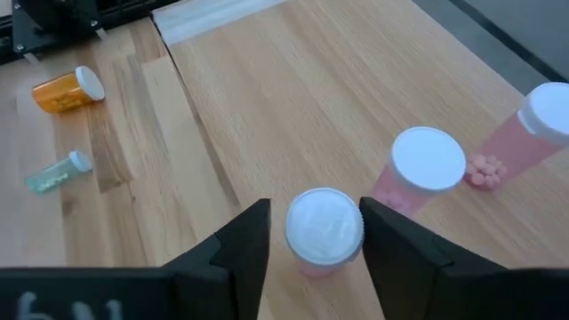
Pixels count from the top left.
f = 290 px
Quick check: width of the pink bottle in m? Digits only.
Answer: 0.026
